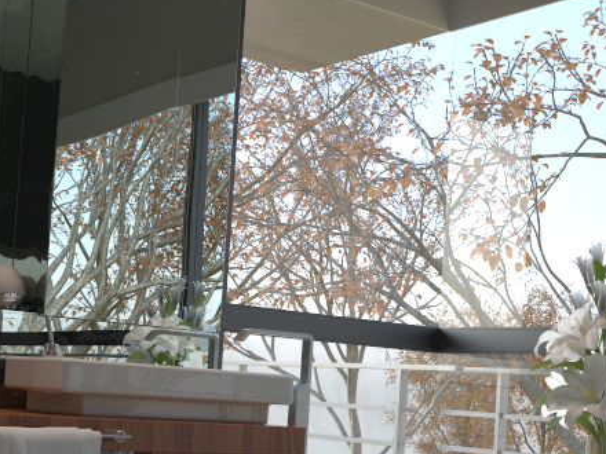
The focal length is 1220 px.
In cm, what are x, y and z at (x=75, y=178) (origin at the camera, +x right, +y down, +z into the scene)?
(-67, -14, 358)

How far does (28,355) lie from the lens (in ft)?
11.3

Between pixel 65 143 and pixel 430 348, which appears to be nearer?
pixel 65 143

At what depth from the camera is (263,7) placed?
32.1ft

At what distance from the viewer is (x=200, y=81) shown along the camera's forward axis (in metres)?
3.90

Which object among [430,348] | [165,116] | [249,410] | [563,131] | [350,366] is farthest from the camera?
[350,366]

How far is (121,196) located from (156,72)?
40 centimetres

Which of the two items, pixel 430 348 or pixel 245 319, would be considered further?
pixel 430 348

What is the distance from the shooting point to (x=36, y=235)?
3.58m

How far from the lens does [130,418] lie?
3210mm

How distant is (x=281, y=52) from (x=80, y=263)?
6.66 meters

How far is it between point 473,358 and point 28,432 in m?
14.4

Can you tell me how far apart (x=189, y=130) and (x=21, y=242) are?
633 millimetres

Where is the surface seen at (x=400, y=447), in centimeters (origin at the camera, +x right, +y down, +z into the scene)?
(76, 174, 952)

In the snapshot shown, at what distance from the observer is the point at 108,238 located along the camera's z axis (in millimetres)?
3628

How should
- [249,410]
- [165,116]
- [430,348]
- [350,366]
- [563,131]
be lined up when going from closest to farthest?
1. [249,410]
2. [165,116]
3. [430,348]
4. [563,131]
5. [350,366]

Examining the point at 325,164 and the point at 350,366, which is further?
the point at 325,164

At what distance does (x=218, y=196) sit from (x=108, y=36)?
0.60m

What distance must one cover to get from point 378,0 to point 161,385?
5.87ft

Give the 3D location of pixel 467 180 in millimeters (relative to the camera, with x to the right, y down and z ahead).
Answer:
(1887, -520, 14162)

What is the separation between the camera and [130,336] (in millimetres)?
3667

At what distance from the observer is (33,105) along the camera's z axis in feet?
12.2

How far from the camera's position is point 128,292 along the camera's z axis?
3.66m
